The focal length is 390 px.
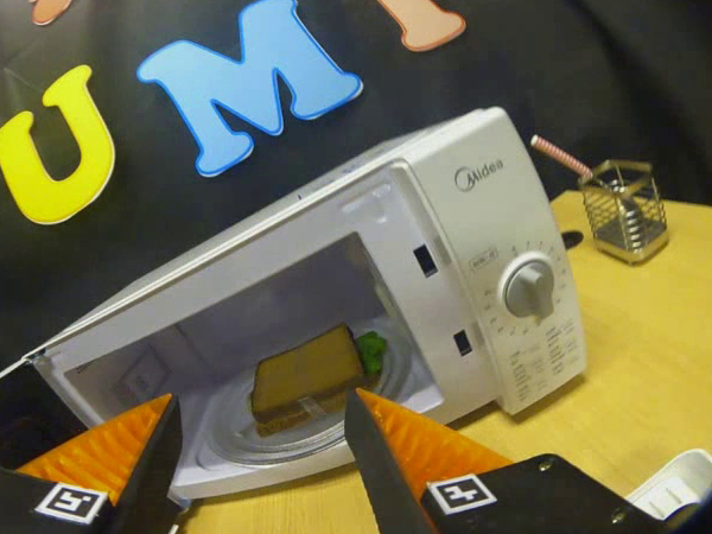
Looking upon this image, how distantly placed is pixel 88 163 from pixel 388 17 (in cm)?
64.3

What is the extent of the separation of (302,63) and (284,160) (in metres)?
0.203

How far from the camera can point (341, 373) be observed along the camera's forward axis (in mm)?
328

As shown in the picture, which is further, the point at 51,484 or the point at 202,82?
the point at 202,82

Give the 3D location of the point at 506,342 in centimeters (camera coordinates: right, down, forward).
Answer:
(10.0, 5.6, 23.8)

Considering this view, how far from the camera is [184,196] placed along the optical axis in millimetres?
598

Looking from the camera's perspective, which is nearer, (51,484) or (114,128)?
(51,484)

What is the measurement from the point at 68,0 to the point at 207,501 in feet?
3.502

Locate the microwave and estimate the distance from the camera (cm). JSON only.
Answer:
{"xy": [392, 279], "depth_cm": 23.6}

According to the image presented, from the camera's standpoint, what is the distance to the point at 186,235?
61.4 cm

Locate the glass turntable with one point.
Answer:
(274, 439)

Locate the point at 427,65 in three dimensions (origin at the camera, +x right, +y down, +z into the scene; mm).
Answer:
(150, -401, 602)

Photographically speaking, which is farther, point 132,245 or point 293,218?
point 132,245

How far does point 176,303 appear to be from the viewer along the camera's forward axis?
8.18 inches

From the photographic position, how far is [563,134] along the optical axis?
2.061ft

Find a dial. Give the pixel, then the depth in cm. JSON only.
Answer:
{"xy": [529, 290], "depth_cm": 22.2}

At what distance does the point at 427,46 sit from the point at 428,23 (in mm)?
64

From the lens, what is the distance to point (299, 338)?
500 mm

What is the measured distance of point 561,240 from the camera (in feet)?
0.739

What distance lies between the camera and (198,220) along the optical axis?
0.611 meters

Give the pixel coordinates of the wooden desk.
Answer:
(678,362)
